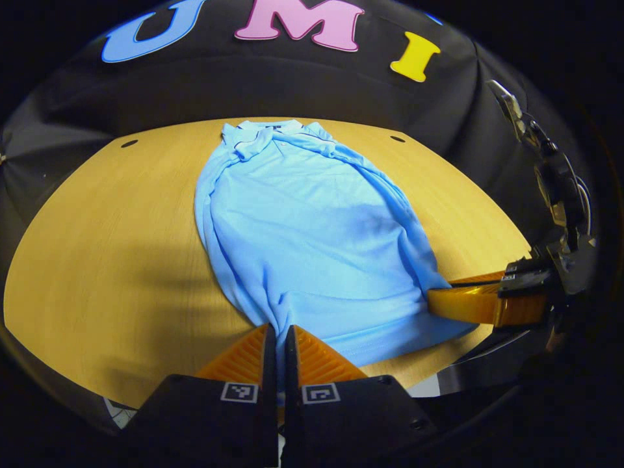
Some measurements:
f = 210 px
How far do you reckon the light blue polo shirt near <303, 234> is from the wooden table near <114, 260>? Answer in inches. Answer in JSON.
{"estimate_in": 8.4}
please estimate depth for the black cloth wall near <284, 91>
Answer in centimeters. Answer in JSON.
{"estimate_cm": 47.6}
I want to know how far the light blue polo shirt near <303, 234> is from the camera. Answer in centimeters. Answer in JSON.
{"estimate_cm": 20.9}
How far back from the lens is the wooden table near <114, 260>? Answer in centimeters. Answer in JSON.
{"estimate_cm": 14.6}
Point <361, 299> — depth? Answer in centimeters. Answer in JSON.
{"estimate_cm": 16.7}
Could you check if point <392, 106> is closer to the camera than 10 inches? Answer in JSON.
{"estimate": false}
